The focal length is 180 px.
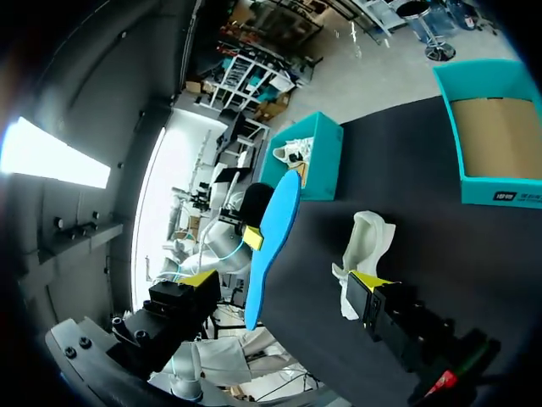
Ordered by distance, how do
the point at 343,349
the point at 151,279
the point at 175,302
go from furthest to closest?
the point at 151,279 → the point at 343,349 → the point at 175,302

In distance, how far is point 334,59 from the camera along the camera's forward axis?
2122mm

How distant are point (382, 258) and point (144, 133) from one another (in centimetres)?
535.2

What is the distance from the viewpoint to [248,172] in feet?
4.979

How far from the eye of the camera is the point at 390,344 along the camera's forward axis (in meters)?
0.050

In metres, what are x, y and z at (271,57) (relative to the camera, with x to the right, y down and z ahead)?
(-0.231, -2.685, 2.306)

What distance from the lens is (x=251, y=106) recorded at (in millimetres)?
4122

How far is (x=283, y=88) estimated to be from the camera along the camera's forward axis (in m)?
2.997

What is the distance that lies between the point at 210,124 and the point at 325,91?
338.6 cm

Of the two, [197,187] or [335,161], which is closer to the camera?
[335,161]

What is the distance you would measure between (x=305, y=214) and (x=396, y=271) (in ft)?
1.433

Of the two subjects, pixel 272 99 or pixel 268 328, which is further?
pixel 272 99

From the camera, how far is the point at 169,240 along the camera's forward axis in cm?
133.4

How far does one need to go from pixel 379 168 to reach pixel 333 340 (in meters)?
0.562

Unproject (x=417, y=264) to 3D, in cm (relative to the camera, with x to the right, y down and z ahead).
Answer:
(31.6, 13.1, 32.0)

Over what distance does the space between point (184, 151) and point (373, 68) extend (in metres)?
4.469

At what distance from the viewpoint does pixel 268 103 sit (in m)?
3.278

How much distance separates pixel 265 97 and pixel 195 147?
2.217 m

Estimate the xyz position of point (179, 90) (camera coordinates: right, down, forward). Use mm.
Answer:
(-3002, -3372, 3573)

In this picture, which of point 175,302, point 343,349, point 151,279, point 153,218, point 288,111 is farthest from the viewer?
point 153,218

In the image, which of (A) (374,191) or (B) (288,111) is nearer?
(A) (374,191)

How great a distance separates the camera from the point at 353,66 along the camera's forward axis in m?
1.731

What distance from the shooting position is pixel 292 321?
62.2 cm
